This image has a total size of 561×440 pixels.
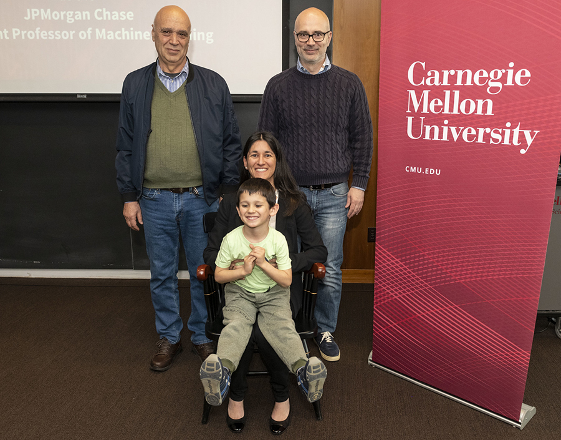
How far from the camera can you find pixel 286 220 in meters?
2.28

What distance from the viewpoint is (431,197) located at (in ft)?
7.28

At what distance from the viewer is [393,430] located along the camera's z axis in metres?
2.13

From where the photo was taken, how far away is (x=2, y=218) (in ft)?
12.6

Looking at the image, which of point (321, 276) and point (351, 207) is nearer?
point (321, 276)

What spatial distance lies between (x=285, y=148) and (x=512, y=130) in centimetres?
111

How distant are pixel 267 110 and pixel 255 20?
108 cm

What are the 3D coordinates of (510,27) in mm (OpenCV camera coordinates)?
(901, -753, 1838)

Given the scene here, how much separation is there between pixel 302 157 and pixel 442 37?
2.84 ft

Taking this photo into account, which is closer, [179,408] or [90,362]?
[179,408]

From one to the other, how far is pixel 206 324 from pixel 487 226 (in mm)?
1328

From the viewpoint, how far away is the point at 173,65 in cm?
241

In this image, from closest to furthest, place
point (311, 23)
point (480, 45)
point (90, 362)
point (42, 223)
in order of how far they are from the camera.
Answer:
point (480, 45), point (311, 23), point (90, 362), point (42, 223)

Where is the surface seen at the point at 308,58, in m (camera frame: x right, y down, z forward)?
(0.14, -0.81, 2.37)

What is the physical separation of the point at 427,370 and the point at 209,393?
118 cm

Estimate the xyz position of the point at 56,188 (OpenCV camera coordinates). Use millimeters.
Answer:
(-1800, -255, 3775)

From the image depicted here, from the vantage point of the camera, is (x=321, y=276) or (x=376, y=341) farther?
(x=376, y=341)

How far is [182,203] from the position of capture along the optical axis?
2.54 m

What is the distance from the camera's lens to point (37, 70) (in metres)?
3.41

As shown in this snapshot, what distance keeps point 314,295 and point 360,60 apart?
2016 mm

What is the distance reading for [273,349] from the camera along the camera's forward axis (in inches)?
80.0

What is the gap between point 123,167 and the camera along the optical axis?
2.50m

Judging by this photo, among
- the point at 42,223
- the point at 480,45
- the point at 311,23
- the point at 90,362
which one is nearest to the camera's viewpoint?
the point at 480,45
